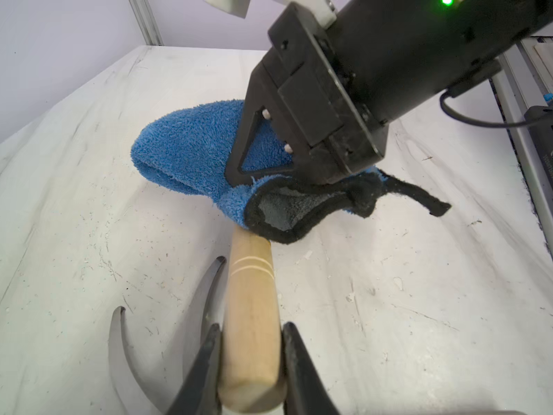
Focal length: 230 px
nearer of point <139, 207> and the blue rag at <187, 150> = the blue rag at <187, 150>
depth of point <5, 156> = 32.4 centimeters
closer to viewer point <31, 67> vs point <213, 248> = point <213, 248>
